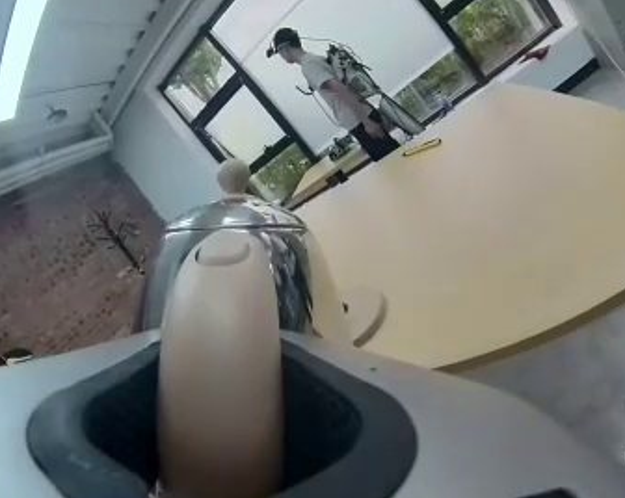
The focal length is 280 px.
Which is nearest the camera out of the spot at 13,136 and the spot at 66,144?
the spot at 13,136
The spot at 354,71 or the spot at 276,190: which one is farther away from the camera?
the spot at 276,190
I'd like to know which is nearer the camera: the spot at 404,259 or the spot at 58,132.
the spot at 404,259
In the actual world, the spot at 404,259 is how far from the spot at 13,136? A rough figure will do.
11 ft
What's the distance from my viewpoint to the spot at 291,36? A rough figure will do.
5 ft
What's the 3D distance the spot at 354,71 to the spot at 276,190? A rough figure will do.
6 ft
